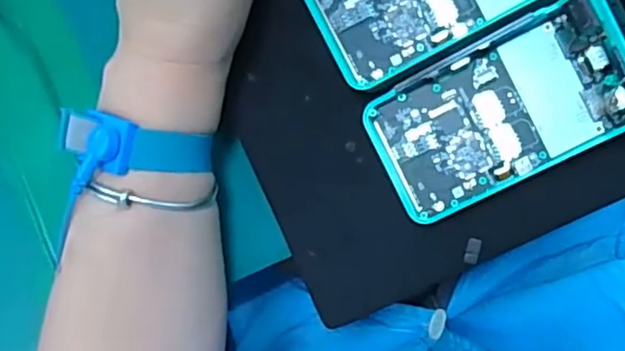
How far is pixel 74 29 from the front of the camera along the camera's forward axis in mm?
411

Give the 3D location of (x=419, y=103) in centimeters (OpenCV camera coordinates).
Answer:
(6.0, -3.9, 33.8)

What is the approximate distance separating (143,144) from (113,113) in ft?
0.08

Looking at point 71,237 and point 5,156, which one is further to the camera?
point 5,156

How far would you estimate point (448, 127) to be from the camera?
1.101ft

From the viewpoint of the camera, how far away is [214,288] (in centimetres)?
35.4

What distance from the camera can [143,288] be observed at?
0.33m

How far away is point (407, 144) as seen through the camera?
33.8 centimetres

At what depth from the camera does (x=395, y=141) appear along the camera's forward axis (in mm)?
339

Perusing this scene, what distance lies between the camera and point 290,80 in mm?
366

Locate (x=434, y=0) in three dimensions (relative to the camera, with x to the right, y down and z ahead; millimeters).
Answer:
(68, -96, 341)

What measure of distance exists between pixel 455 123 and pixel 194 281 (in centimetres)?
16.3

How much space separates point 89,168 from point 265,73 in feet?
0.35

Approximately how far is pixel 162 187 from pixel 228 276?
0.07 meters

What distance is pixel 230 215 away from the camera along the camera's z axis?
380 mm

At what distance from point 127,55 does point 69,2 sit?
0.327ft

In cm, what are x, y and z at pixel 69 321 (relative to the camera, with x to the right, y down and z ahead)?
(-11.4, 7.2, 33.2)

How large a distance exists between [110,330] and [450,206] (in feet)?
0.59

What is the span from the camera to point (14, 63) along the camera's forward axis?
1.340 ft
